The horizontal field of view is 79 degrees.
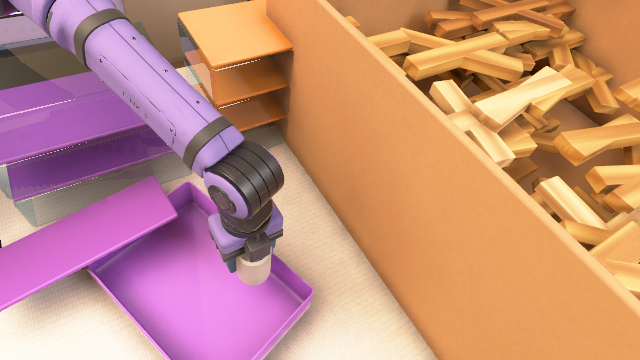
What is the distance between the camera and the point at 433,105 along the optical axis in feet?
1.555

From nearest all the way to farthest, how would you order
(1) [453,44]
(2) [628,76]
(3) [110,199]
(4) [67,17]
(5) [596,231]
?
(4) [67,17] < (5) [596,231] < (3) [110,199] < (1) [453,44] < (2) [628,76]

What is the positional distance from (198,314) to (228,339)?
0.220 ft

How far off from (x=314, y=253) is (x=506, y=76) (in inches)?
21.78

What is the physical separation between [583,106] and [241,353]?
3.727 feet

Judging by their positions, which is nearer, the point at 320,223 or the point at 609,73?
the point at 320,223

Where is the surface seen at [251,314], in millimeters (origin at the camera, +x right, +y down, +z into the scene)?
(-117, 230, 664)

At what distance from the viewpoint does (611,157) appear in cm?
103.3

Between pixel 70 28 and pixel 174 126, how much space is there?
15.6 centimetres

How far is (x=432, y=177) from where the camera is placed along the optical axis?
1.672 feet

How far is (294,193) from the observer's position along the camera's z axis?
834mm

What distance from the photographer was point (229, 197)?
43.6 cm

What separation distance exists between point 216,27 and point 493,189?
0.565m

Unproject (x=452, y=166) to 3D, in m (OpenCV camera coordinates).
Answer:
(0.161, -0.016, 0.471)

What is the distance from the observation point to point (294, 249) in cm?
75.3

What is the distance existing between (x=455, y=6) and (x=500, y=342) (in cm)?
88.0

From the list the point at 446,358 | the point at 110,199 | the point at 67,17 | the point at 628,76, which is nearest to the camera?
the point at 67,17

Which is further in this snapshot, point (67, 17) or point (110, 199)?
point (110, 199)

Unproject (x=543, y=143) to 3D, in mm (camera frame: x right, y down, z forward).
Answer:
(498, -81, 866)

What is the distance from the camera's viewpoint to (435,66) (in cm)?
79.1

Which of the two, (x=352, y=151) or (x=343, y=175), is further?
(x=343, y=175)

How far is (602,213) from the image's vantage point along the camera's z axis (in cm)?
78.0

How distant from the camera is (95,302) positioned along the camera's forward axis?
646mm
